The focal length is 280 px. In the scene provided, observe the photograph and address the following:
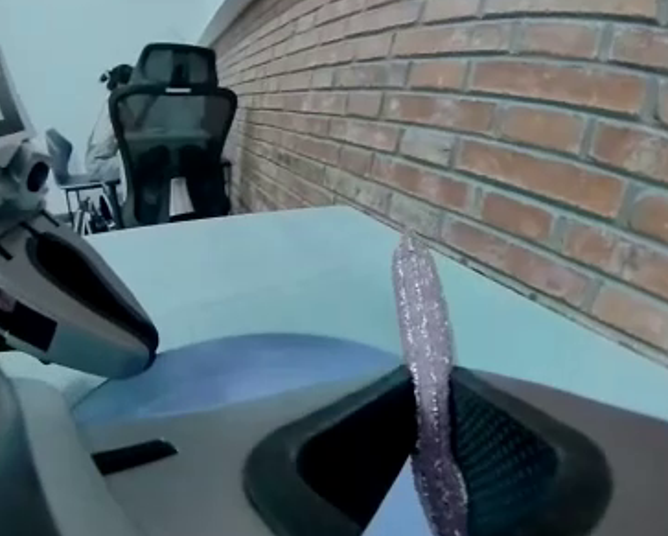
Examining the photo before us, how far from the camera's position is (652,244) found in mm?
162

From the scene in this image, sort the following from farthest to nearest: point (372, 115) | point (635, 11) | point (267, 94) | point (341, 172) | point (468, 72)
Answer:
point (267, 94) > point (341, 172) > point (372, 115) > point (468, 72) > point (635, 11)

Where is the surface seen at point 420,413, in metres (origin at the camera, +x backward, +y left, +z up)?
(-0.100, -0.030, -0.057)

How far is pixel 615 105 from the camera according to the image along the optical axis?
159 millimetres

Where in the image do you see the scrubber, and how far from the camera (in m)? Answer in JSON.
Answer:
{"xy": [424, 323], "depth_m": 0.105}

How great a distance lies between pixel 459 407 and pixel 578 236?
0.281 m

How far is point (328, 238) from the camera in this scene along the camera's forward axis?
0.436 meters

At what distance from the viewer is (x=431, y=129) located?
1.243 ft

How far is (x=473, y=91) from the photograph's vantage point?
30.2 centimetres

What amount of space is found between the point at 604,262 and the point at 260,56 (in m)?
1.284

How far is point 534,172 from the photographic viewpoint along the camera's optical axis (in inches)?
10.23

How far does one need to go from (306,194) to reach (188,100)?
708 millimetres

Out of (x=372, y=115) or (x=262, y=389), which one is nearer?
(x=262, y=389)

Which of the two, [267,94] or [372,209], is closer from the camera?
[372,209]

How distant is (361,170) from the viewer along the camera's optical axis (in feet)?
1.792

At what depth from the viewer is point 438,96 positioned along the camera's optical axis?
35.3 centimetres

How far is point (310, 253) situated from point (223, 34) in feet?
6.589

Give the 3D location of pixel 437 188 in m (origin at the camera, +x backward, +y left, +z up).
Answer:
(-0.396, -0.154, 0.122)
